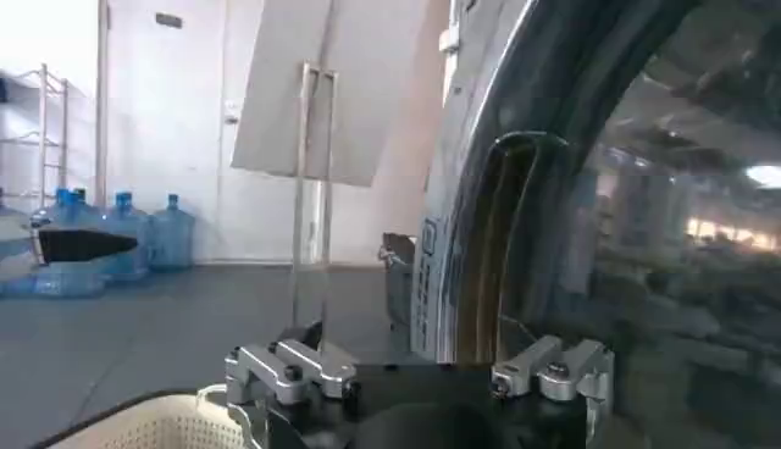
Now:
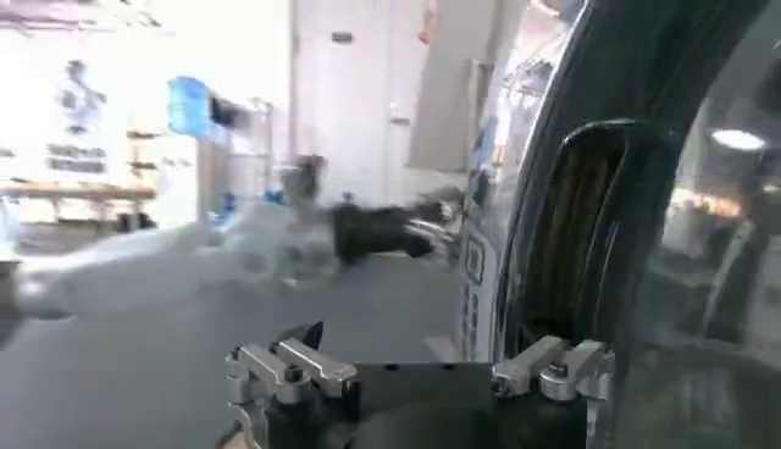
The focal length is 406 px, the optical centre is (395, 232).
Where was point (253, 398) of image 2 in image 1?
on the gripper
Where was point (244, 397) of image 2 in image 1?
on the gripper
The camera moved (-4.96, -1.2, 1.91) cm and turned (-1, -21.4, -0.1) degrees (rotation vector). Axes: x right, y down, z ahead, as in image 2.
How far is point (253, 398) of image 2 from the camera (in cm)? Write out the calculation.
In image 1: it moves with the camera, so can't triangulate
Estimated depth ≈ 14.4 cm
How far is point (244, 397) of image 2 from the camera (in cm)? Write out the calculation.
In image 1: it moves with the camera, so can't triangulate
Estimated depth ≈ 14.5 cm
